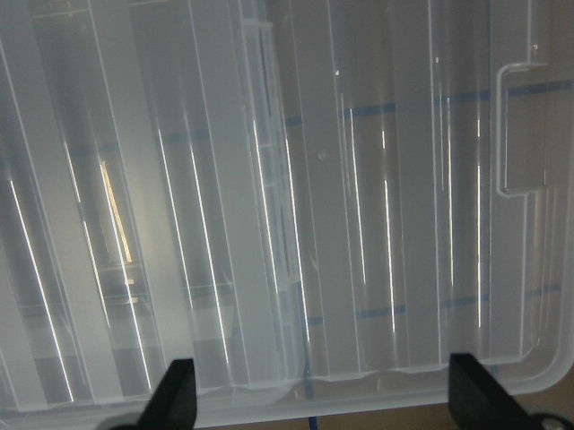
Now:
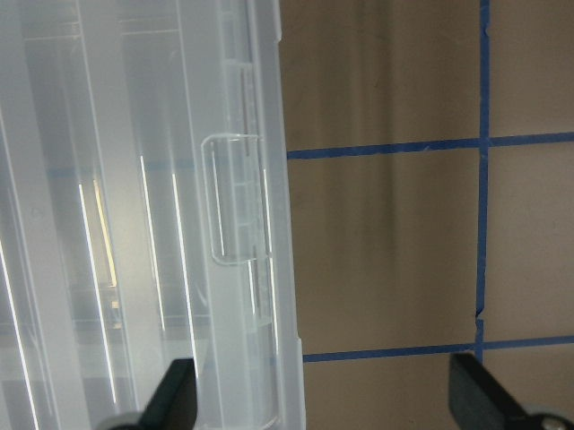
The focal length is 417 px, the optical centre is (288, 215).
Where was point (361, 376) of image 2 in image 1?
hidden
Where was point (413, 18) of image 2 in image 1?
out of view
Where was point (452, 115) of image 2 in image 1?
hidden
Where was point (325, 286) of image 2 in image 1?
hidden
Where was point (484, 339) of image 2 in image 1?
hidden
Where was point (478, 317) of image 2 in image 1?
hidden
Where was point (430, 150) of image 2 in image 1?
hidden
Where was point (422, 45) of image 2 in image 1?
out of view
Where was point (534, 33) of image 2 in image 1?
out of view
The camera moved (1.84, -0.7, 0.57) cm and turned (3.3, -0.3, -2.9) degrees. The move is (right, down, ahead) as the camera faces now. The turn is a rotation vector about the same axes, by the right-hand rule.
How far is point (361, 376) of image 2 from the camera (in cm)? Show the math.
Match in image 1: hidden, so can't triangulate
Depth by eye ≈ 51.0 cm
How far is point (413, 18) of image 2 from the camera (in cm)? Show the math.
Match in image 1: out of view, so can't triangulate
Depth by eye ≈ 42.9 cm
